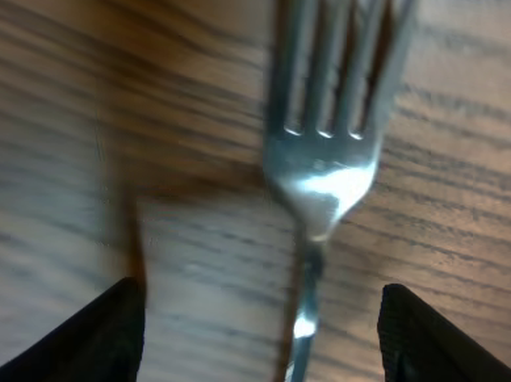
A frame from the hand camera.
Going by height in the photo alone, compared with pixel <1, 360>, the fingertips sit higher.
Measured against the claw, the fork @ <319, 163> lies right.
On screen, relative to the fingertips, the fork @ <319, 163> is higher.
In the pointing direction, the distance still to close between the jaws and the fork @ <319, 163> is 9 mm.
